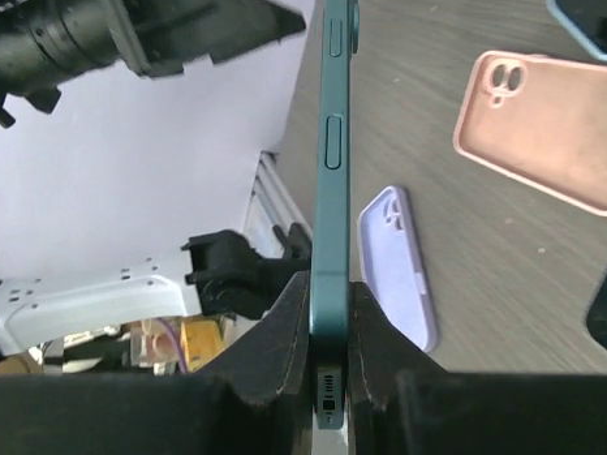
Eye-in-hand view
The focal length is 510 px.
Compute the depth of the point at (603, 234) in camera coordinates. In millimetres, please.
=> 269 millimetres or so.
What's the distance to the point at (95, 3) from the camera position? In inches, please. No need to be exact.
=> About 12 inches from the camera.
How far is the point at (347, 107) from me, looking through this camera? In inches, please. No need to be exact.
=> I'd say 5 inches.
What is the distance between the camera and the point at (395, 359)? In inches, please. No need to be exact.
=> I'd estimate 3 inches.
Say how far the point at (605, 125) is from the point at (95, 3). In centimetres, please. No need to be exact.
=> Close to 31 centimetres.
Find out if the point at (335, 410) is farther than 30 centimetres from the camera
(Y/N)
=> N
